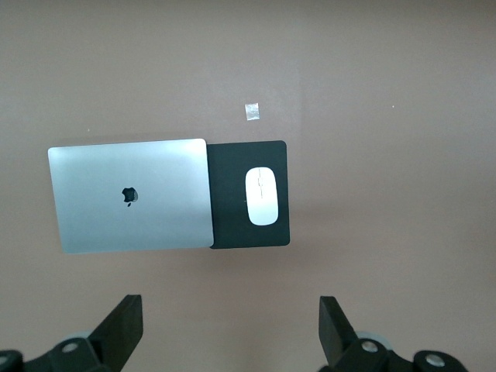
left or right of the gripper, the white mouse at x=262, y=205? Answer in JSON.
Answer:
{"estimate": "right"}
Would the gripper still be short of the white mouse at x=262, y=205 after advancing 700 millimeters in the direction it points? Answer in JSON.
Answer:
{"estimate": false}
